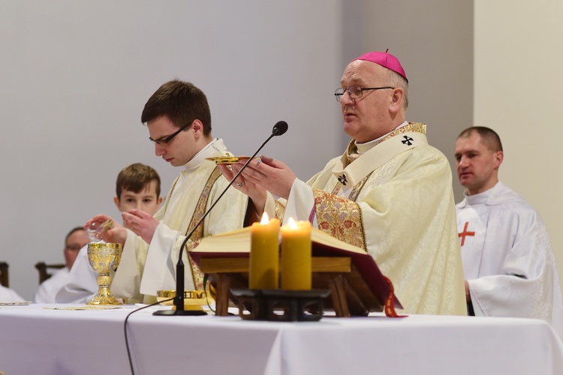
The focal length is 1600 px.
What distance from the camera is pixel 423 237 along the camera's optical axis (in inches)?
273

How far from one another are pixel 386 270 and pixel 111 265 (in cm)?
116

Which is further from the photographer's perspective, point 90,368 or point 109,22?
point 109,22

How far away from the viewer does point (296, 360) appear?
334 cm

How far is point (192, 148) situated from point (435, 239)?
246 cm

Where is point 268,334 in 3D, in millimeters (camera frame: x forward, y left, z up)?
(3400, 28, -314)

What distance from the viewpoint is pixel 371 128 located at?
7867 millimetres

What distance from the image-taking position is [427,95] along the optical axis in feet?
51.4

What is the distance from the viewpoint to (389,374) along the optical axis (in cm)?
371

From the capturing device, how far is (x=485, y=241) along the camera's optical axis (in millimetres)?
12086

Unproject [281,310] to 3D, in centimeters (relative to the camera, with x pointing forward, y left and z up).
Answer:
(500, 0, -39)

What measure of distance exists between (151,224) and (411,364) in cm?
426

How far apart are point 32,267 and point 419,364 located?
11.8 metres

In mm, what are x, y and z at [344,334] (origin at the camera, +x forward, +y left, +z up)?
(3541, -140, -327)

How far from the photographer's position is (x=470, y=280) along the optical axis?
1112 cm

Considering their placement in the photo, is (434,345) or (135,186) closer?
(434,345)

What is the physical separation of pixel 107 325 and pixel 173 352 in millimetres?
497

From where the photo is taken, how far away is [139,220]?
7859mm

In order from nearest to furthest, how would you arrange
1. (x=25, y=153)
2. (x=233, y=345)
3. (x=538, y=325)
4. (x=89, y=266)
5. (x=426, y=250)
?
(x=233, y=345) < (x=538, y=325) < (x=426, y=250) < (x=89, y=266) < (x=25, y=153)

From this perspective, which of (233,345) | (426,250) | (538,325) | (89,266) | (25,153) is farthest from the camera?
(25,153)

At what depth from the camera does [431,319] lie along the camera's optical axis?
4.19 meters

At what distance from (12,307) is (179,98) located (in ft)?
10.7

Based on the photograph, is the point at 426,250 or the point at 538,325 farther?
the point at 426,250
